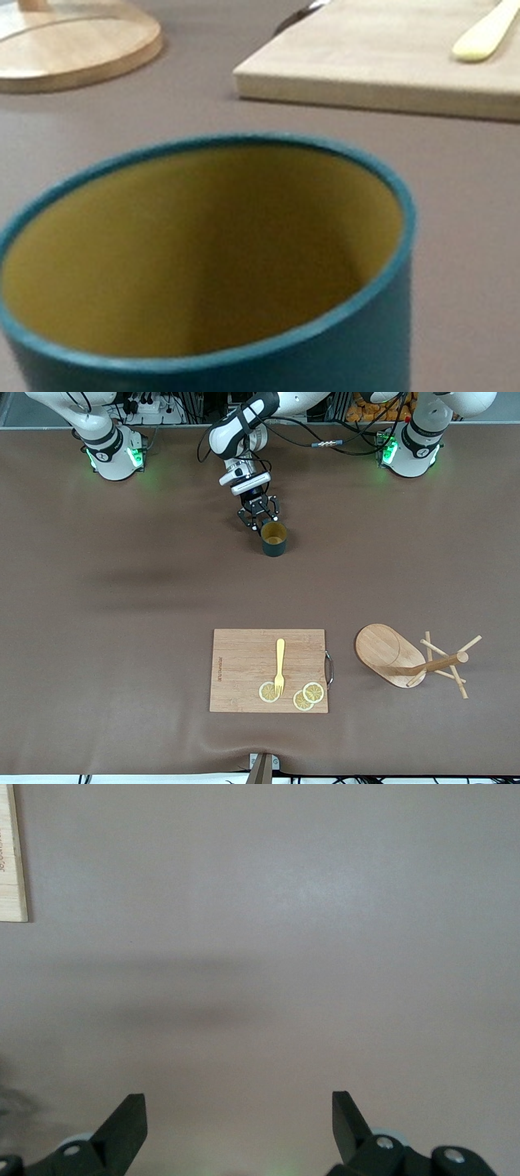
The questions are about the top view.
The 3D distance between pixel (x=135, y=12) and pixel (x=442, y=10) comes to 0.238 meters.
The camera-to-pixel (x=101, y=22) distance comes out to 0.612 meters.
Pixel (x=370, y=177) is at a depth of 0.153 meters.
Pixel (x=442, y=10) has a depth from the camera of 0.518 meters.
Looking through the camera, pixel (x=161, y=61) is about 0.551 meters away.
